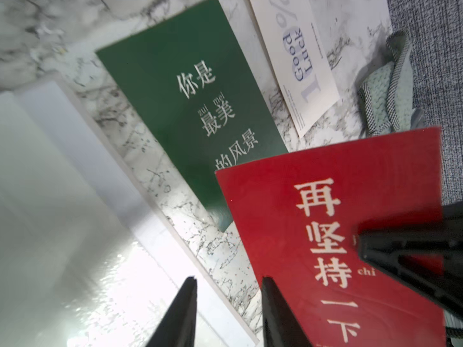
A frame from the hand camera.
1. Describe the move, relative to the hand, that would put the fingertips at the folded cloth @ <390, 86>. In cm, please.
right by 23.6, then up by 4.5, then forward by 26.0
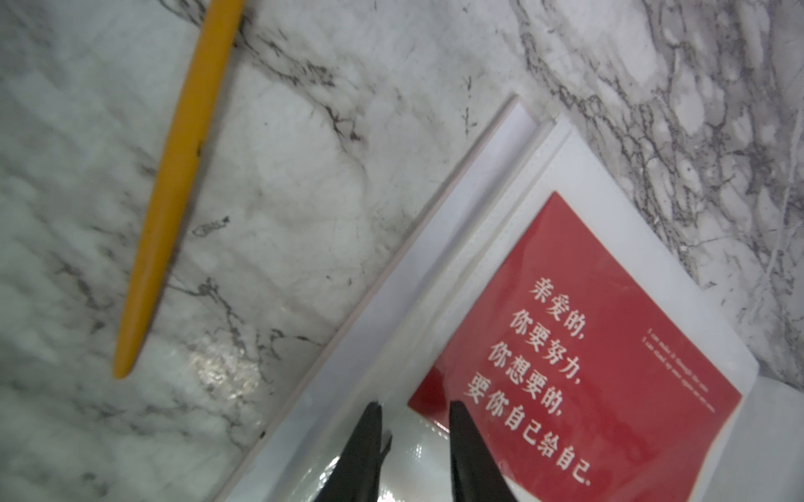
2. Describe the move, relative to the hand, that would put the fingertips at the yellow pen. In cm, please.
left by 6.4, then up by 7.2, then forward by 1.5
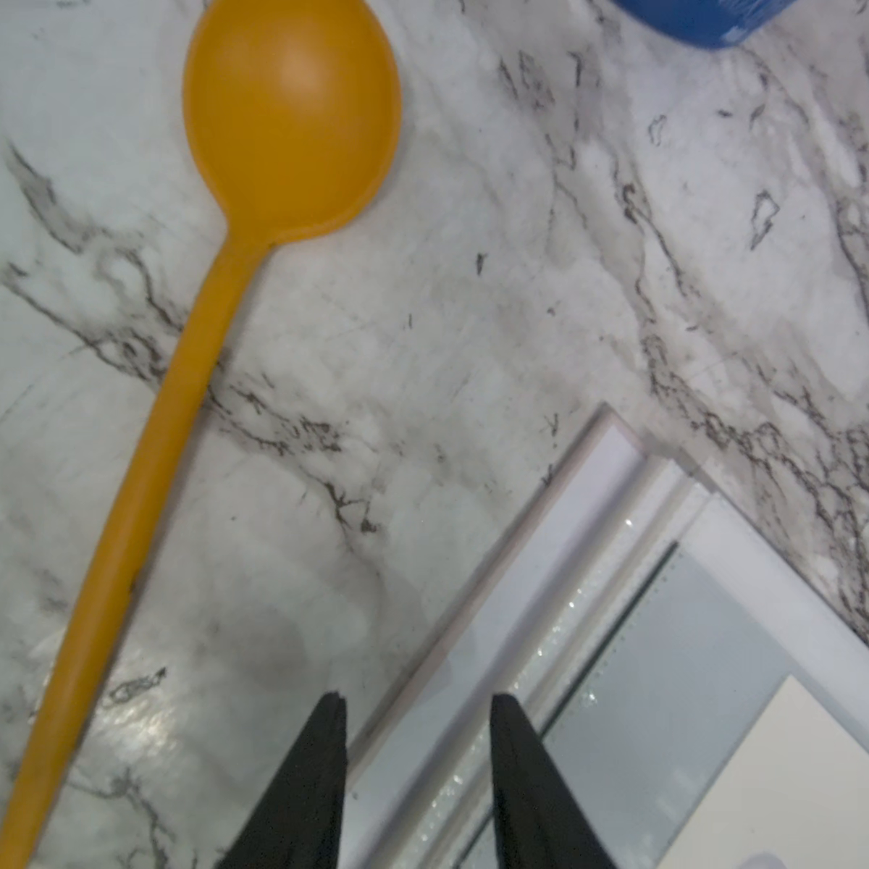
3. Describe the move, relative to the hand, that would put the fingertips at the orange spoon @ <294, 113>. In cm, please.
left by 2.2, then up by 9.9, then forward by 4.9
